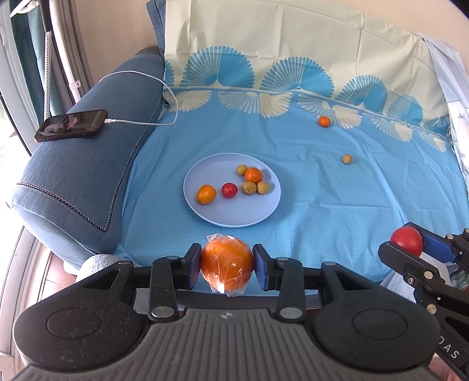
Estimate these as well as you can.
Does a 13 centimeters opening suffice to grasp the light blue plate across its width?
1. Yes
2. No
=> 2
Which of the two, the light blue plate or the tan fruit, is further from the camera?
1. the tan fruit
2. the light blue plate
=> 1
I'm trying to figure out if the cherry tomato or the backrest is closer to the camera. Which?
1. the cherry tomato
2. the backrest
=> 1
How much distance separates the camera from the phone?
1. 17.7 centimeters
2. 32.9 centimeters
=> 2
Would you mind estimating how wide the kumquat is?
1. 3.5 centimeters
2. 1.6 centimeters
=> 1
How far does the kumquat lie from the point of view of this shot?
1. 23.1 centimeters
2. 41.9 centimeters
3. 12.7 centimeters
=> 2
